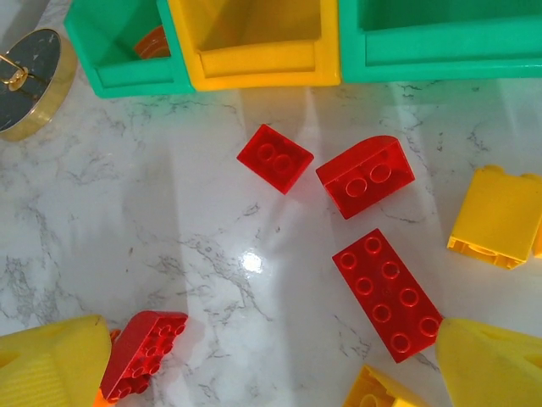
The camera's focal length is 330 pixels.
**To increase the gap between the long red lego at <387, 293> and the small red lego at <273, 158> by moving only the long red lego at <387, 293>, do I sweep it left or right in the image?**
Right

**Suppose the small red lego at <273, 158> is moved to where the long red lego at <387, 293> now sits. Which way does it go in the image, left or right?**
Right

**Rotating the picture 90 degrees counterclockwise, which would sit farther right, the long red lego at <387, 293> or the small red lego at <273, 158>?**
The long red lego

